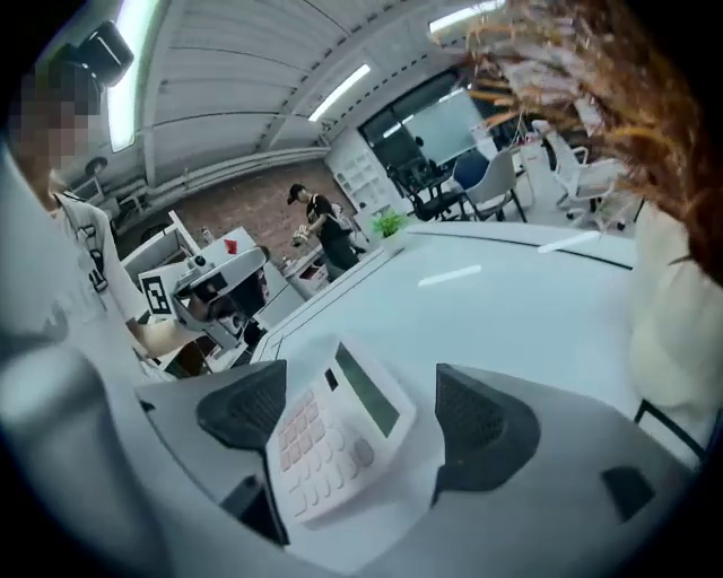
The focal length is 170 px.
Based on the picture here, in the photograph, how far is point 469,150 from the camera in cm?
271.9

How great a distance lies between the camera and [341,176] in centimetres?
372.8

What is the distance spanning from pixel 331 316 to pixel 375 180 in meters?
4.00

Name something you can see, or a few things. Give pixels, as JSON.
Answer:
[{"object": "calculator", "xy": [330, 437]}]

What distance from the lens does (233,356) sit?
130.2 centimetres

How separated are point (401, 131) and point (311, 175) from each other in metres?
2.25

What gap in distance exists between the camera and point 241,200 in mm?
2112

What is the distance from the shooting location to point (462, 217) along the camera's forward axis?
1.18m

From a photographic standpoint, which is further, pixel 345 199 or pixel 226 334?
pixel 345 199

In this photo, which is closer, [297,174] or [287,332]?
[287,332]

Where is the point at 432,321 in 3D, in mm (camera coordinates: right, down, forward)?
(73, 40, 168)

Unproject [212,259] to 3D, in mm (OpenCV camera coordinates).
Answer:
(-1383, -220, 1277)

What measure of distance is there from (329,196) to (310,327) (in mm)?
3919

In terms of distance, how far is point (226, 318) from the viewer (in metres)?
0.20

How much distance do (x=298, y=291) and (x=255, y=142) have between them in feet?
8.80

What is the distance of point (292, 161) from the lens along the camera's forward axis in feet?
9.88

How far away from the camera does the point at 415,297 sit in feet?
0.71

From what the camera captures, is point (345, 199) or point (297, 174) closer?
point (297, 174)
